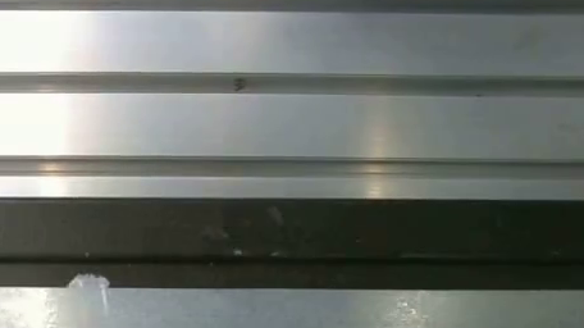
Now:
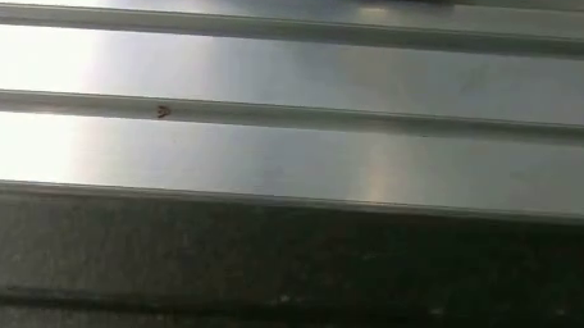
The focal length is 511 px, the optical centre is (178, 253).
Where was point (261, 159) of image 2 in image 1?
[334, 124]
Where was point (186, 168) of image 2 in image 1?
[267, 136]
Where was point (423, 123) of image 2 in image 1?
[478, 84]
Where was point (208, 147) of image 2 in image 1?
[285, 116]
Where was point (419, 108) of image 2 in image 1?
[474, 69]
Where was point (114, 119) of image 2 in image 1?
[200, 95]
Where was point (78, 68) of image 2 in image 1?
[164, 48]
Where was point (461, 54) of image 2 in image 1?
[513, 16]
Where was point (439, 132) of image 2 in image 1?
[493, 91]
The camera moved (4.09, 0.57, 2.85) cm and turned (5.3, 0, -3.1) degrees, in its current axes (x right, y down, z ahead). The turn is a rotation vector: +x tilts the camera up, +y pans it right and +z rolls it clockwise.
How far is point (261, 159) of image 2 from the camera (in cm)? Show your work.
In image 1: (334, 124)
Lens distortion: small
Without the rotation = (334, 124) rotated by (-5.3, 0, 3.1) degrees = (337, 182)
Parallax in x = 337 − 261 = 76 px
Pixels from centre = 337 − 178 = 159 px
Depth = (focal length × move right − pixels from centre × move ahead) ÷ parallax = (511 × 4.09 − 159 × 2.85) ÷ 76 = (2089.99 − 453.15) ÷ 76 = 1636.84 ÷ 76 = 21.5 cm
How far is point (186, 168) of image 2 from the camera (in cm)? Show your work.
In image 1: (267, 136)
Lens distortion: small
Without the rotation = (267, 136) rotated by (-5.3, 0, 3.1) degrees = (270, 190)
Parallax in x = 270 − 186 = 84 px
Pixels from centre = 270 − 178 = 92 px
Depth = (focal length × move right − pixels from centre × move ahead) ÷ parallax = (511 × 4.09 − 92 × 2.85) ÷ 84 = (2089.99 − 262.2) ÷ 84 = 1827.79 ÷ 84 = 21.8 cm
